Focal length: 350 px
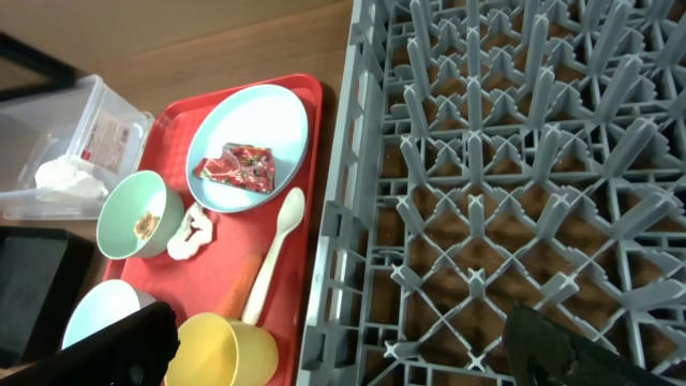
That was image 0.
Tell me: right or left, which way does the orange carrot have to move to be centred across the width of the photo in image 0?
right
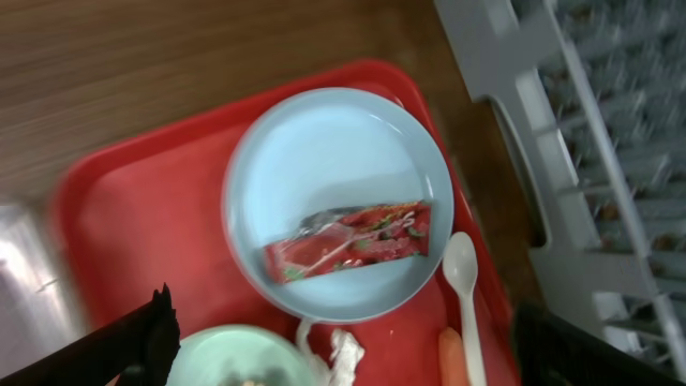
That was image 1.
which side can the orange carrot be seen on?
right
